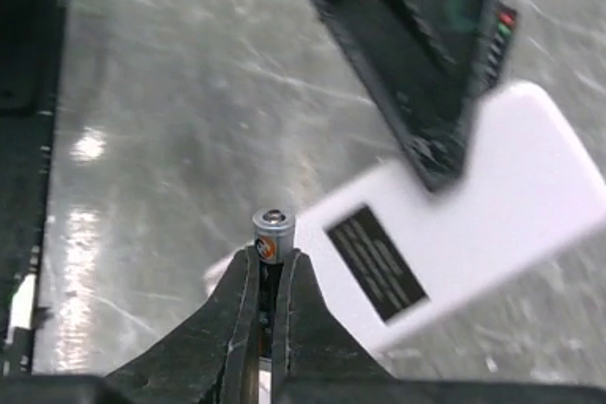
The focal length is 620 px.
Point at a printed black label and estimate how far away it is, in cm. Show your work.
Location: (370, 251)
Opposite edges: (347, 219), (406, 310)
Apparent size = √((406 - 347)² + (310 - 219)²) = 108 px
Real size ≈ 3.5 cm
Depth = focal length × real size / apparent size = 620 × 3.5 / 108 = 20.1 cm
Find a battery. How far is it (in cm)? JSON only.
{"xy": [272, 226], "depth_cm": 14.2}
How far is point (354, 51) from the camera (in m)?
0.191
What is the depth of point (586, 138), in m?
0.434
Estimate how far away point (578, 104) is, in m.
0.445
